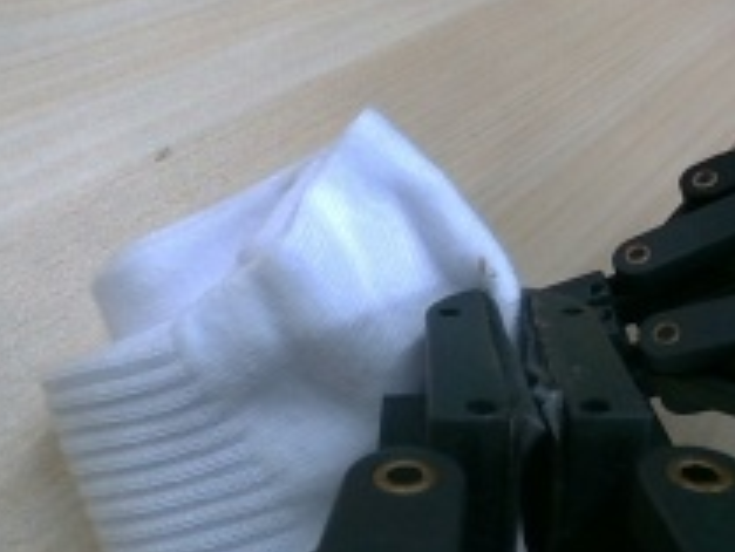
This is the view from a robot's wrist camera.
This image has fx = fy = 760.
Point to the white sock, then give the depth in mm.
[258, 353], 98 millimeters
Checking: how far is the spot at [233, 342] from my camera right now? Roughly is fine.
It's 97 millimeters away.
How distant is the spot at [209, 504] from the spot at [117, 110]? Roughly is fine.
About 100 millimeters apart.
